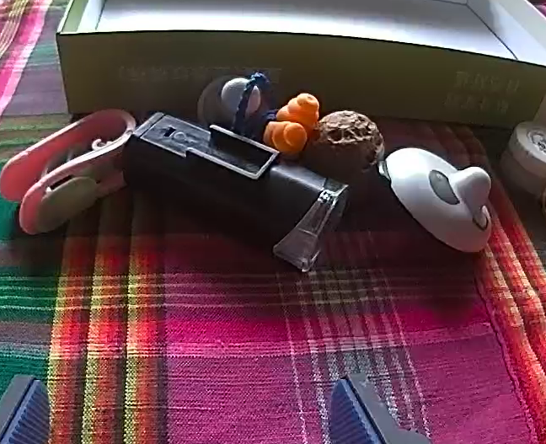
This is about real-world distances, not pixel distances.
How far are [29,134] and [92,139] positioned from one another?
0.119 ft

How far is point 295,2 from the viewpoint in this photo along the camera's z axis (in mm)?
279

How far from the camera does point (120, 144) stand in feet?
0.503

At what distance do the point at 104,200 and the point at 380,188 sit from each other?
9.4 centimetres

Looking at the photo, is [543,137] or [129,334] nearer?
[129,334]

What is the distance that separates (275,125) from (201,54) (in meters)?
0.044

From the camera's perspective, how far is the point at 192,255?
0.149 meters

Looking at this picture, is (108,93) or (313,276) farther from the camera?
(108,93)

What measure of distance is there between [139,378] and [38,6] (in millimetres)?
238

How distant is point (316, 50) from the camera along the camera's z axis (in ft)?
0.594

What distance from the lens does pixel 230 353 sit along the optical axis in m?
0.129

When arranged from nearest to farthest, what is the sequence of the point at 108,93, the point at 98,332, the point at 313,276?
the point at 98,332, the point at 313,276, the point at 108,93

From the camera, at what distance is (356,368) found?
13.1 centimetres

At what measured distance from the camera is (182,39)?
171 mm

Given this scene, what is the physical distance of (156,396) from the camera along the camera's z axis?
0.118 m

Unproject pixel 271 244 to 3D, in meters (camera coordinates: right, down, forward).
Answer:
(0.000, 0.006, 0.148)

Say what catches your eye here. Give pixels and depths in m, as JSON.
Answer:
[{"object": "black flashlight", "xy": [232, 179], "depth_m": 0.147}, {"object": "small white jar", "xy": [536, 154], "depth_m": 0.179}, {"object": "pink clip", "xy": [64, 173], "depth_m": 0.144}, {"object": "white smiley gadget", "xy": [438, 198], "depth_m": 0.144}]

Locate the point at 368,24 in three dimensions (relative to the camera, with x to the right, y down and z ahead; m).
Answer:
(0.056, -0.109, 0.271)
